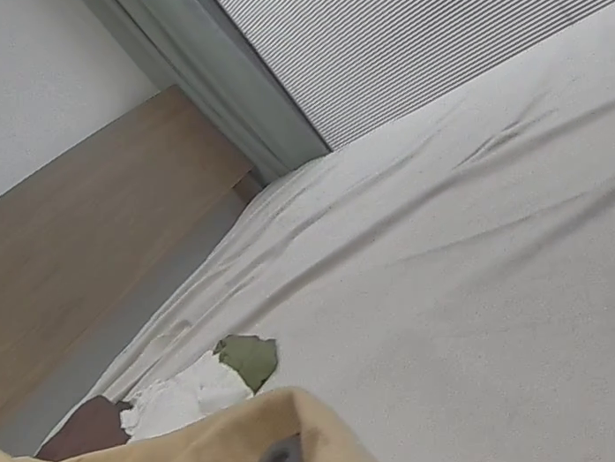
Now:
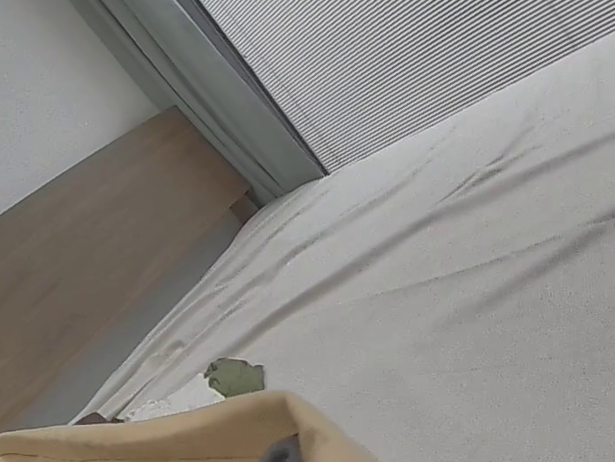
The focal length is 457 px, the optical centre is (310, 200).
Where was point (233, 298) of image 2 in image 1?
[240, 275]
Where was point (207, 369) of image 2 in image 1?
[216, 346]
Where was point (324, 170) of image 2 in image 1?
[328, 148]
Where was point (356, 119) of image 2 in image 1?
[359, 98]
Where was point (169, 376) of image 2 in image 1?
[177, 356]
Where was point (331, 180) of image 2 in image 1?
[337, 156]
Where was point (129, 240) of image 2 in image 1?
[131, 221]
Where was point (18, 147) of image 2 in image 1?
[16, 129]
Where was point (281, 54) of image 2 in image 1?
[283, 29]
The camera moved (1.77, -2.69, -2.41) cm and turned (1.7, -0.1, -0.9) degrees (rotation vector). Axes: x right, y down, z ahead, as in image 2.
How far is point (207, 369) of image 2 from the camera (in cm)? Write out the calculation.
Same point in image 1: (216, 346)
Lens distortion: too large to triangulate
Depth ≈ 71.0 cm
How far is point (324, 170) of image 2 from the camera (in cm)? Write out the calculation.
Same point in image 1: (328, 148)
Lens distortion: small
Corrected for the turn = (328, 148) rotated by (-1.7, 0.1, 0.9) degrees = (329, 162)
Disparity in y = 162 - 170 = -8 px, too small to triangulate
Depth ≈ 147.9 cm
